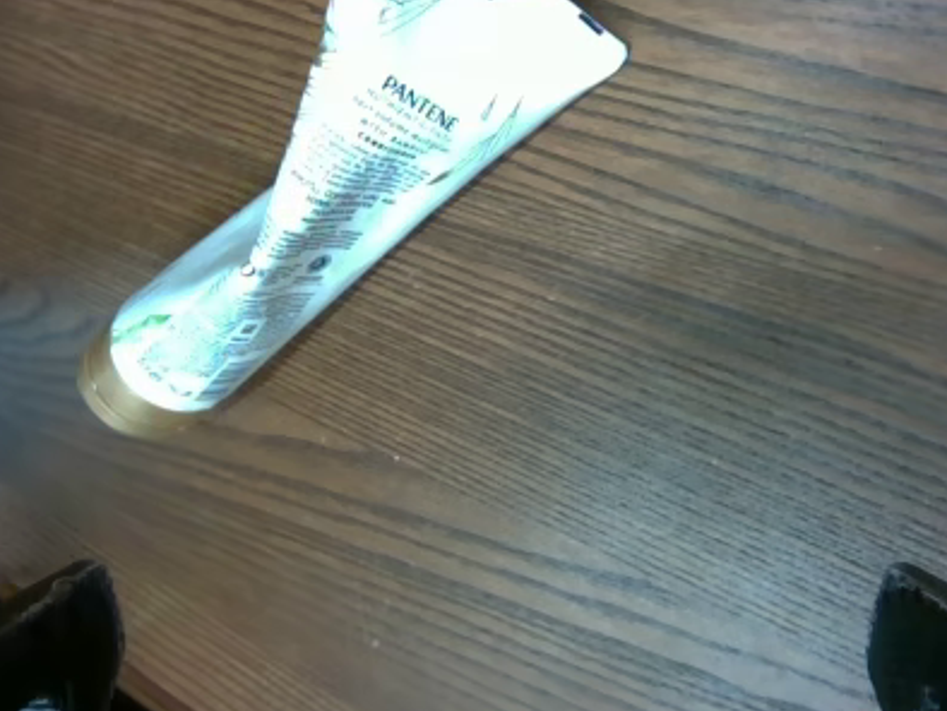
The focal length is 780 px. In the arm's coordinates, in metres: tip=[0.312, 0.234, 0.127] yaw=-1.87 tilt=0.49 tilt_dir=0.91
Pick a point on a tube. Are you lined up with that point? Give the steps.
Tube: at (462, 51)
Where the gripper would land: (716, 337)
Offset right in the picture ~ -0.061 m
Offset up in the picture ~ 0.072 m
Picture right, in the arm's axes = (cos(yaw), sin(yaw)) = (cos(-1.87), sin(-1.87)) = (-0.295, -0.956)
Picture up, in the arm's axes = (-sin(yaw), cos(yaw)) = (0.956, -0.295)
Move = offset right * picture right + offset up * picture up = -0.061 * (-0.295, -0.956) + 0.072 * (0.956, -0.295) = (0.087, 0.037) m
Goal = tip + move = (0.312, 0.234) + (0.087, 0.037) = (0.399, 0.271) m
Distance to move = sqrt(0.087**2 + 0.037**2) = 0.095 m
Lined up (within 0.02 m)? 0.095 >= 0.02, so no
